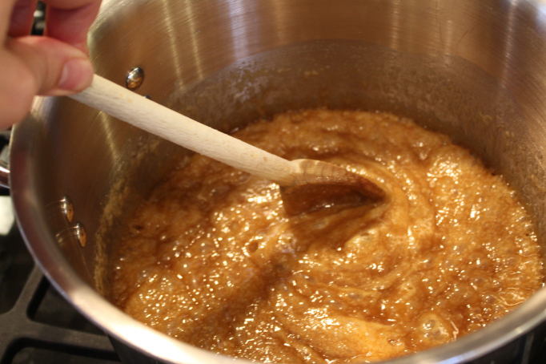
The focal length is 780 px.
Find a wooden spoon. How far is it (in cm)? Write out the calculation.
Location: (235, 151)
Edges: (70, 96), (377, 200)
Apparent span = sqrt((377 - 70)**2 + (200 - 96)**2) = 324 px
Actual span ~ 18.5 cm
Depth = focal length * actual span / apparent span = 780 * 18.5 / 324 = 44.5 cm
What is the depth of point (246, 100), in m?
0.581
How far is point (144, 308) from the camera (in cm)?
47.4
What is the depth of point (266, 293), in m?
0.482
